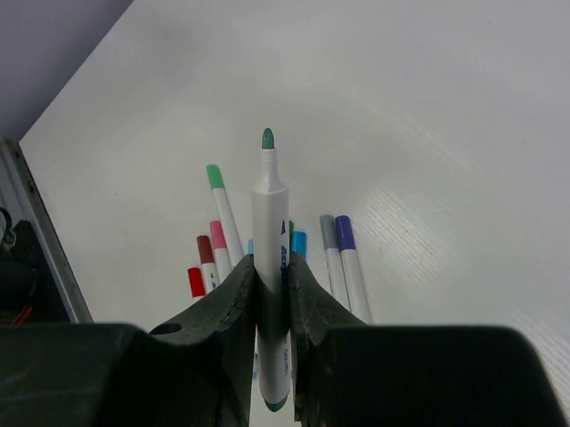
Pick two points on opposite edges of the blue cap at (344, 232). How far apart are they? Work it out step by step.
True size ≈ 2.8 cm
Endpoints: (341, 216), (347, 248)
Size in the image = sqrt((347 - 341)^2 + (248 - 216)^2) = 33 px
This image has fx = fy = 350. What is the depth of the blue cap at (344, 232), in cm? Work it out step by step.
Depth = focal length * true size / size in the image = 350 * 2.8 / 33 = 29.7 cm
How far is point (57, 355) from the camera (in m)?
0.033
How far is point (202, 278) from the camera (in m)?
0.344
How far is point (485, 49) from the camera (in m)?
0.290
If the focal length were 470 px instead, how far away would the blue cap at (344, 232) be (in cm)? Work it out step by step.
Depth = focal length * true size / size in the image = 470 * 2.8 / 33 = 39.9 cm
